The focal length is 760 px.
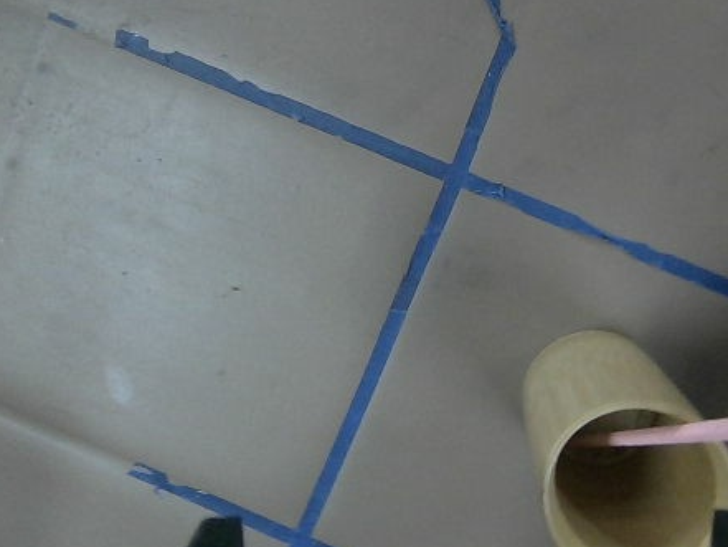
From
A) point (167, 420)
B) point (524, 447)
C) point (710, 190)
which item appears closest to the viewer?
point (710, 190)

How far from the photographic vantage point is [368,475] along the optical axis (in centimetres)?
46.3

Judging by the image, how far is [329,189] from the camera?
438mm

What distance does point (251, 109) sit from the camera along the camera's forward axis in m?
0.44

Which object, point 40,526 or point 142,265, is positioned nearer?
point 142,265

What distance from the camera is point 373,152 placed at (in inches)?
16.97

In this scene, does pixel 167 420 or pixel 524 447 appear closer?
pixel 524 447

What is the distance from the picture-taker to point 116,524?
492 millimetres

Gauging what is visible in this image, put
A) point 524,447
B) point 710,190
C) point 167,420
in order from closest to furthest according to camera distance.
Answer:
point 710,190, point 524,447, point 167,420

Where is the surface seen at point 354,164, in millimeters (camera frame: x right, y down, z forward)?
(-6, -62, 434)

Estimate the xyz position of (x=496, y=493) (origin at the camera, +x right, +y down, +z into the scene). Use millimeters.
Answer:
(79, 131, 453)

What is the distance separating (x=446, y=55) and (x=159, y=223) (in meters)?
0.19

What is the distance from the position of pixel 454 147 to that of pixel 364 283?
0.307ft

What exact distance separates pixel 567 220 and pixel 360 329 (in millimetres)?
134

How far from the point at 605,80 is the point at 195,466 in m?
0.33

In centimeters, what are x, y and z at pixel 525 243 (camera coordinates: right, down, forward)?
(9.2, -1.7, 42.7)

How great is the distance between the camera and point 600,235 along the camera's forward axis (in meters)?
0.42

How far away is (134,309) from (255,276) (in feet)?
0.25

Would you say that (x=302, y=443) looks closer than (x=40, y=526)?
Yes

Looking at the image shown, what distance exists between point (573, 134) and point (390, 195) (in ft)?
0.35

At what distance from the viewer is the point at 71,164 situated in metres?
0.46

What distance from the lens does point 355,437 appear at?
1.510 feet

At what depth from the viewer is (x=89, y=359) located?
477 mm
